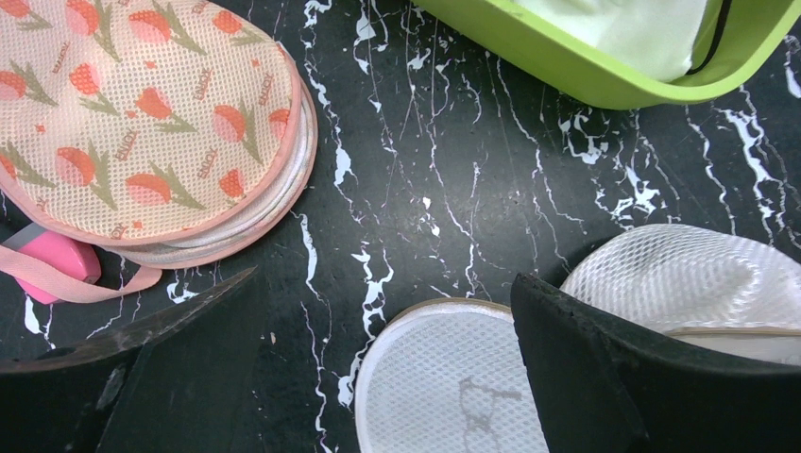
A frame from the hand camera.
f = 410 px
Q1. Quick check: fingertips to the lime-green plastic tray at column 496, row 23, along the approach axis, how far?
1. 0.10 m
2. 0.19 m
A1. 2

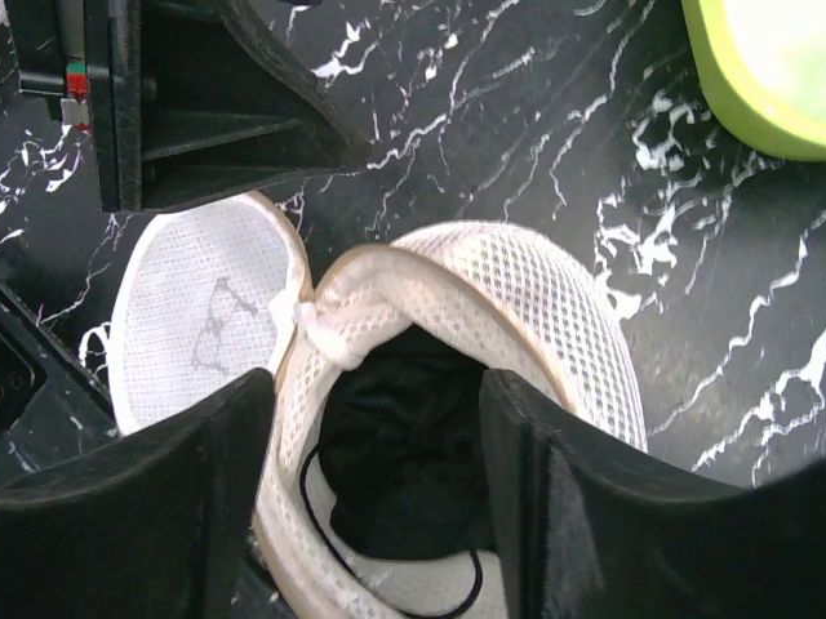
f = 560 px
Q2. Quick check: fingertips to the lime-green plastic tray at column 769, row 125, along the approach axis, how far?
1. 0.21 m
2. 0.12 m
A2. 2

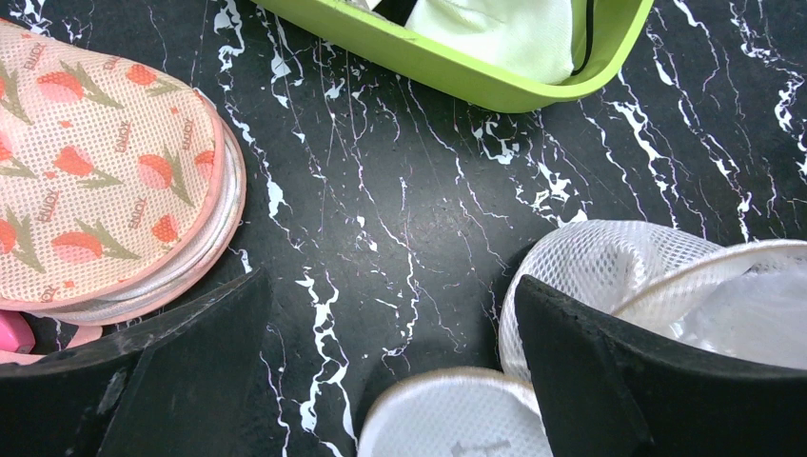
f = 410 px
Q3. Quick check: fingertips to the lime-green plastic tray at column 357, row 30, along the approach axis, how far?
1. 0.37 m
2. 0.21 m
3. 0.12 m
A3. 2

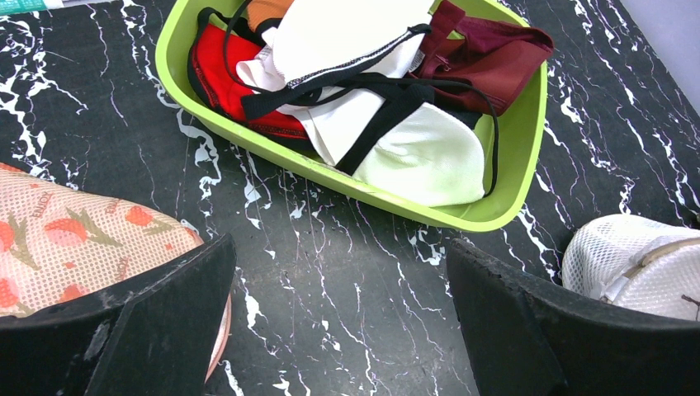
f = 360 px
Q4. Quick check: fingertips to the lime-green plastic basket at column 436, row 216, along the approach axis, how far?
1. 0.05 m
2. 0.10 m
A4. 2

